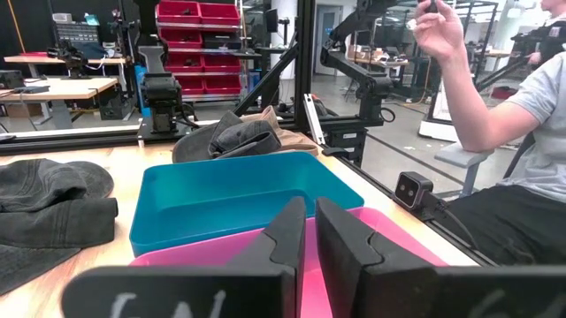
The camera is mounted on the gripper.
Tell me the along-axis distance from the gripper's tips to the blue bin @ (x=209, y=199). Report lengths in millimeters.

320 millimeters ahead.

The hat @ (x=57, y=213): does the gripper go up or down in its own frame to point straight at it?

You'd move down.

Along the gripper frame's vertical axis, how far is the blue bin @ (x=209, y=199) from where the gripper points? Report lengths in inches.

Move 6.4 inches down.

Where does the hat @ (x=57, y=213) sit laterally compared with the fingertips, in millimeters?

About 286 millimeters to the left, I think.

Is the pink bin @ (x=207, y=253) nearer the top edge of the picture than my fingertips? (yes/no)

No.

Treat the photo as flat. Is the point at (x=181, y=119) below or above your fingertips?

In the photo, the point at (x=181, y=119) is above the fingertips.

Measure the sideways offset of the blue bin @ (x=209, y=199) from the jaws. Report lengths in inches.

It's 5.3 inches to the left.

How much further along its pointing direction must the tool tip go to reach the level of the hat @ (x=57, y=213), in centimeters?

Something like 20.2 centimeters.

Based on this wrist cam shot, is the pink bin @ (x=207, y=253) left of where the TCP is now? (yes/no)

yes

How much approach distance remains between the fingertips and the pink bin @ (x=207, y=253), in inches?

5.0 inches or so.

